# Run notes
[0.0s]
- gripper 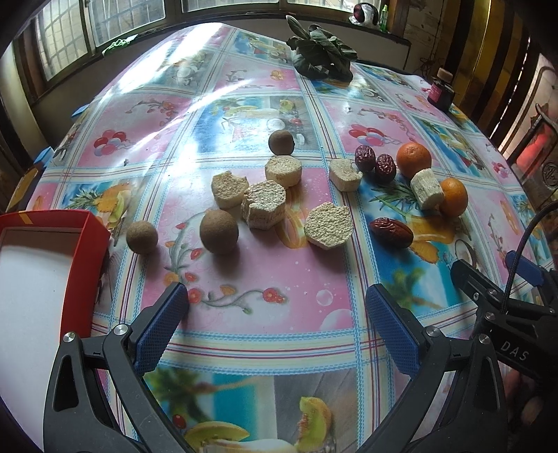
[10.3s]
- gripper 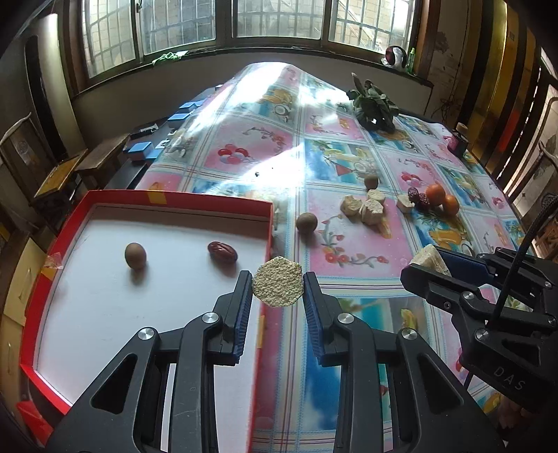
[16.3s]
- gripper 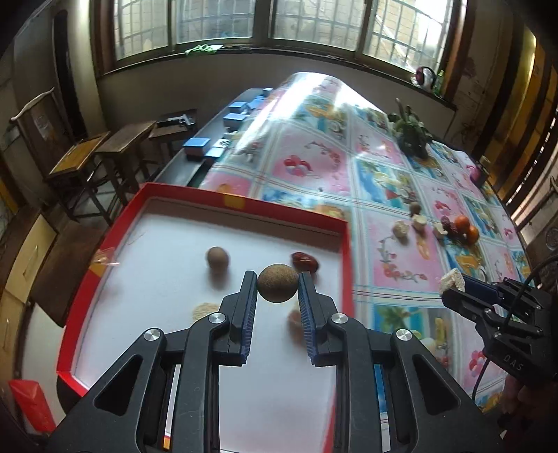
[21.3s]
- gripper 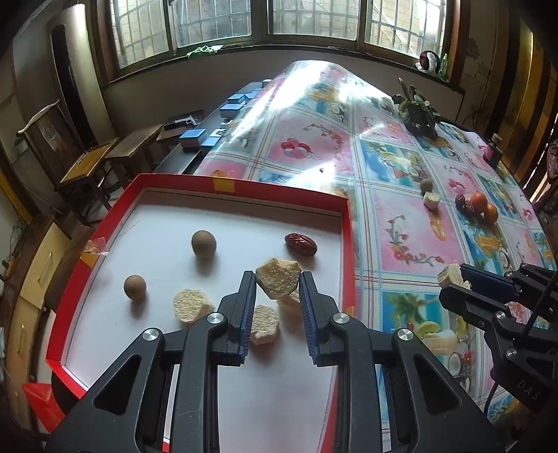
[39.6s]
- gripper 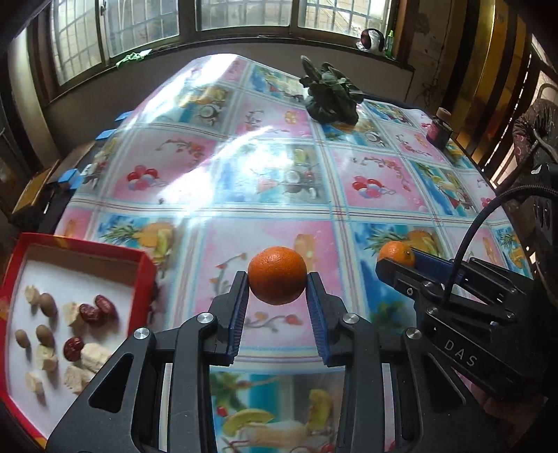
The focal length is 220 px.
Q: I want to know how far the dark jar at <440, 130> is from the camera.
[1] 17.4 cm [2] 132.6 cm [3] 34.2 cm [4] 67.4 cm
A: 3
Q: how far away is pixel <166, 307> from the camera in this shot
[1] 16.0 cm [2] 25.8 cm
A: 1
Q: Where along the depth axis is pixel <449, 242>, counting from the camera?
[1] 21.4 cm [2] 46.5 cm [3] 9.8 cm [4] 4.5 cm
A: 1
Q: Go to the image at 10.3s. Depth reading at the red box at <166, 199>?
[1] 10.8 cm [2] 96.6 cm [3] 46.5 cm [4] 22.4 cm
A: 4
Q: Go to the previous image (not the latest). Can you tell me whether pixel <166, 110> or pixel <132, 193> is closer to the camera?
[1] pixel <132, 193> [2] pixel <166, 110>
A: 1
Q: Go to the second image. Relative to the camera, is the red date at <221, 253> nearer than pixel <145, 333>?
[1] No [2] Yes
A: 1
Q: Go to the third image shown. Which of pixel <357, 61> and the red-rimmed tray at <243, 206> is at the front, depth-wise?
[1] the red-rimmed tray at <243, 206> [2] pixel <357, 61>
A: 1
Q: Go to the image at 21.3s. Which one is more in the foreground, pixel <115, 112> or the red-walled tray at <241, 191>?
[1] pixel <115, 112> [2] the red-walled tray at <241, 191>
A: 2
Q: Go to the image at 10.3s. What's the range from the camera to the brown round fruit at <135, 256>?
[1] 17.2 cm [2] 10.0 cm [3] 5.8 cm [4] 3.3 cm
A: 1
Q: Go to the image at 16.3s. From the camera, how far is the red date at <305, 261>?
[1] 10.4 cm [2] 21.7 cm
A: 2
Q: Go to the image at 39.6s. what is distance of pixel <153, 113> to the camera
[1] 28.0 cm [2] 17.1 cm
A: 1
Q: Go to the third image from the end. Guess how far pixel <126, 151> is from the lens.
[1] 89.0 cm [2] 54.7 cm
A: 1
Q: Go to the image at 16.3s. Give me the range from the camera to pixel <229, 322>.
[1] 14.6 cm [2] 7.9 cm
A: 2
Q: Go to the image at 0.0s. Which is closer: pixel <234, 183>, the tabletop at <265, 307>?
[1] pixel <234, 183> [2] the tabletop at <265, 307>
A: 2
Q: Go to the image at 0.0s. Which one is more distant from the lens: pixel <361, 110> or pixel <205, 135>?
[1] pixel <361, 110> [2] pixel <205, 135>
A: 1
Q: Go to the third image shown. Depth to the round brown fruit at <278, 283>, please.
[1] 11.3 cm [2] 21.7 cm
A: 1
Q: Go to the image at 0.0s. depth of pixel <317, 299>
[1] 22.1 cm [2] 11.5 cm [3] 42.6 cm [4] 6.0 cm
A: 2
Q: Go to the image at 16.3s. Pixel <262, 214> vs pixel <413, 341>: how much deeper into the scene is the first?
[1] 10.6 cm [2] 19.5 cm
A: 2
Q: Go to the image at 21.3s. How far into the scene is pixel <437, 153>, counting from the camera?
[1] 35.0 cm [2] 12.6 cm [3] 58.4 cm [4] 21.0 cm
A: 1
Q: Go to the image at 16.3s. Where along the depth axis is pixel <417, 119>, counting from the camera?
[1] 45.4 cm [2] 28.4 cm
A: 1
